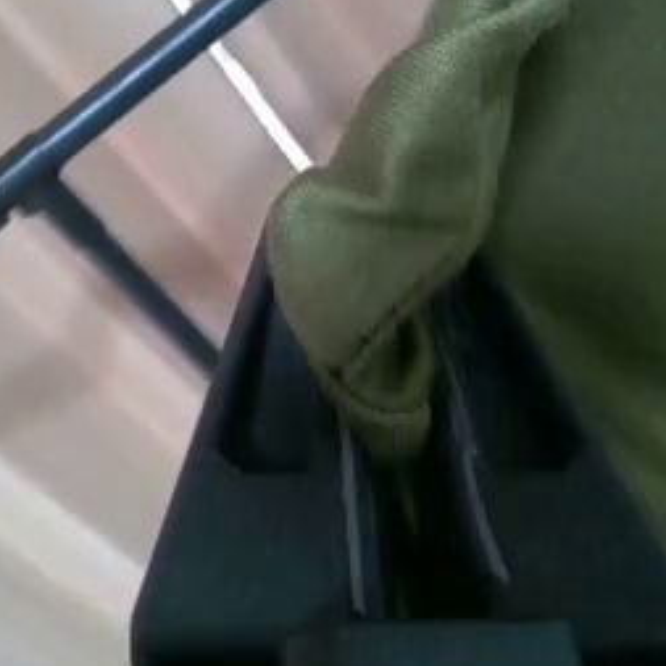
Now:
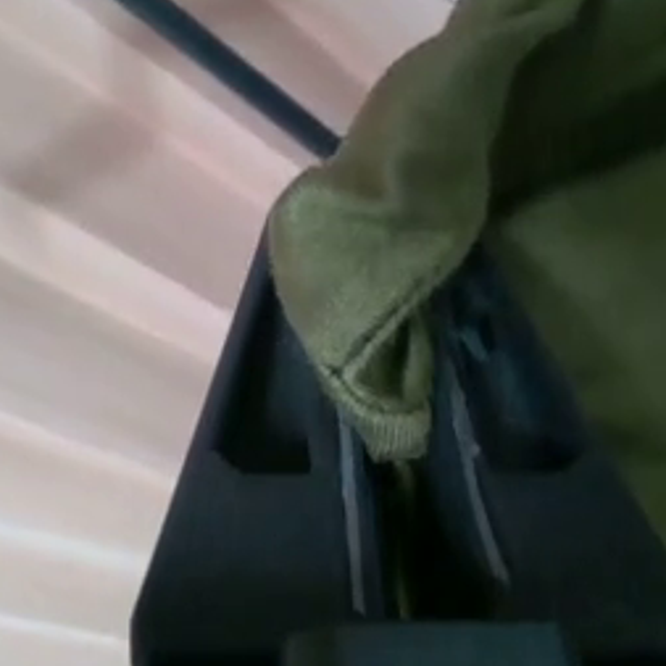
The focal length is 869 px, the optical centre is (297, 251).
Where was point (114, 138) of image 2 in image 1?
[61, 381]
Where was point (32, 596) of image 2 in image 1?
out of view
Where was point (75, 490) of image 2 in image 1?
out of view
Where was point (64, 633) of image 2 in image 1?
out of view
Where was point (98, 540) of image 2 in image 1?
out of view
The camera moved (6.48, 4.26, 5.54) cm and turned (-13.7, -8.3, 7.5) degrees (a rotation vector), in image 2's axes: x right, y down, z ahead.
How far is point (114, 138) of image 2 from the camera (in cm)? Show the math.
Match in image 1: (61, 381)
Lens distortion: small
Corrected for the turn = (61, 381) rotated by (13.7, 8.3, -7.5) degrees = (199, 192)
Shift in x = 199 - 114 = 85 px
Pixels from centre = 199 - 297 = -98 px
Depth = (focal length * move right - pixels from centre * move ahead) / shift = (869 * 6.48 - (-98) * 5.54) / 85 = (5631.12 - (-542.92)) / 85 = 6174.04 / 85 = 72.6 cm
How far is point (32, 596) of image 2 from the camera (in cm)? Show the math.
Match in image 1: out of view, so can't triangulate
Estimated depth ~ 105.2 cm
